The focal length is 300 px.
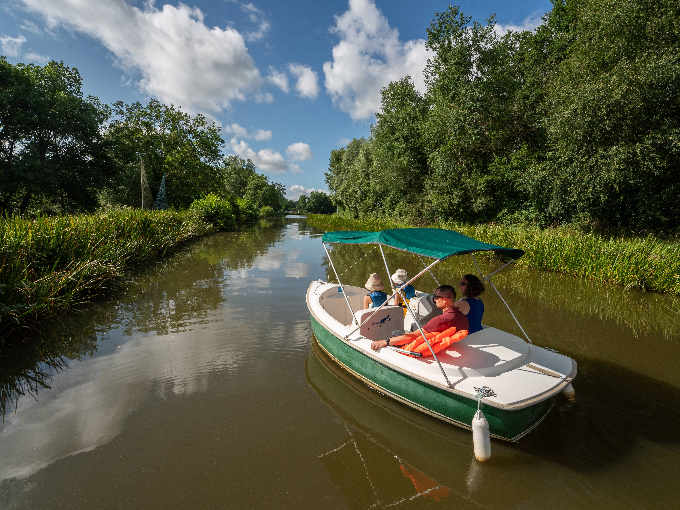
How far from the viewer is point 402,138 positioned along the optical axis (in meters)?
24.5

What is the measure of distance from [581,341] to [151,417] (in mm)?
6448

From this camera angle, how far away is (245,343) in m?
5.09

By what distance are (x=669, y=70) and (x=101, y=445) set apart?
17821 mm

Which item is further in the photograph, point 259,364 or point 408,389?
point 259,364

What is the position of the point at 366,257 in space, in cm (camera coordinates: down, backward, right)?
(12, -1514, 133)

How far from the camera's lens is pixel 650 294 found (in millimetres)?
7596

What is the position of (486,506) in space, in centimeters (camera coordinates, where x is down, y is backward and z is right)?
(199, -236, 116)

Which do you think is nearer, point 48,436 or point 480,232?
point 48,436

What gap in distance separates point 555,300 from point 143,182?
2089cm

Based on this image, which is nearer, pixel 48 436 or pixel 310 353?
pixel 48 436

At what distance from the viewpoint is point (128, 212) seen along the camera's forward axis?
12998 millimetres

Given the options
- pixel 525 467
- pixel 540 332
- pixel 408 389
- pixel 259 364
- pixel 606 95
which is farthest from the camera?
pixel 606 95

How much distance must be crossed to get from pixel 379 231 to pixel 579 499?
3.17 m

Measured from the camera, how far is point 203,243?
18354mm

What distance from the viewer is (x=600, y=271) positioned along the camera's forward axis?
8.57m

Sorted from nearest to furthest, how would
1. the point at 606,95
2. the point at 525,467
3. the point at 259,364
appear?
the point at 525,467
the point at 259,364
the point at 606,95

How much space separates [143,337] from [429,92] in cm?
2402

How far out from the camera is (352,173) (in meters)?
36.9

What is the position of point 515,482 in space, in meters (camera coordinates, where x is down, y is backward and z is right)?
(1.95, -2.55, 1.51)

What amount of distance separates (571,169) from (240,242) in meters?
17.6

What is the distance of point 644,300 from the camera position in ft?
23.3

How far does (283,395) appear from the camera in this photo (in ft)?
12.3
